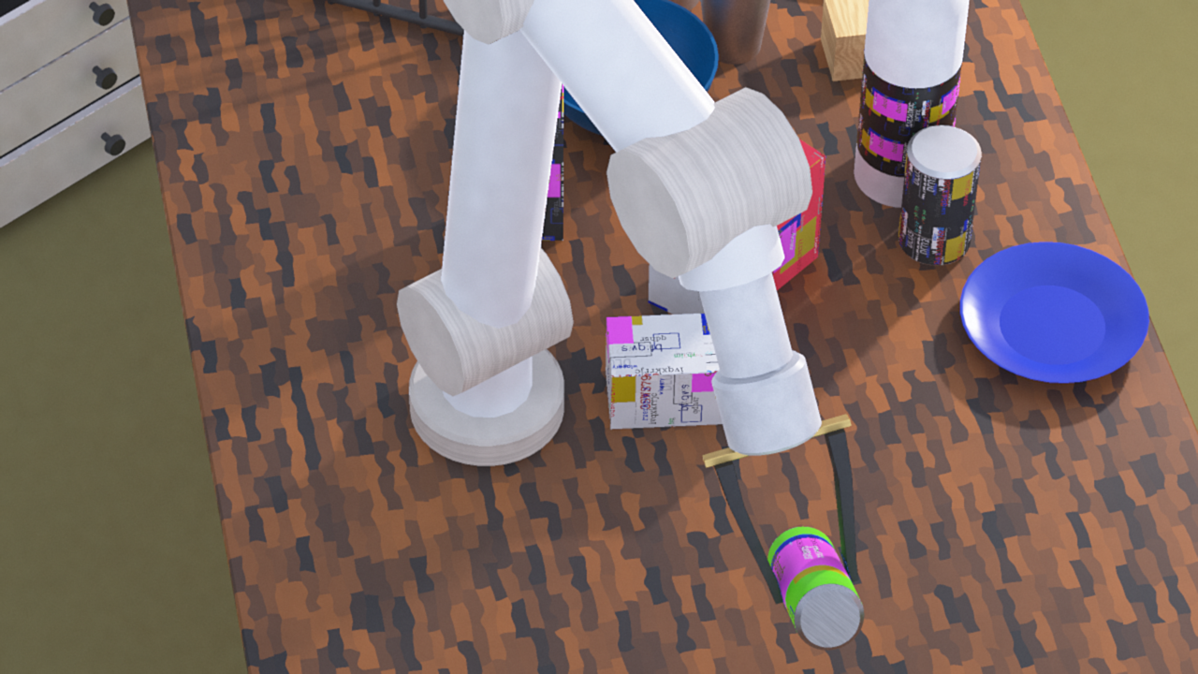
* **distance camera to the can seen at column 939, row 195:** 3.24 metres.
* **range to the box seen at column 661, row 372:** 3.13 metres.
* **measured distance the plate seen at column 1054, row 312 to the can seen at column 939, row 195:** 0.15 metres.
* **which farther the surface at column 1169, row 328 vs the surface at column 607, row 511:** The surface at column 1169, row 328.
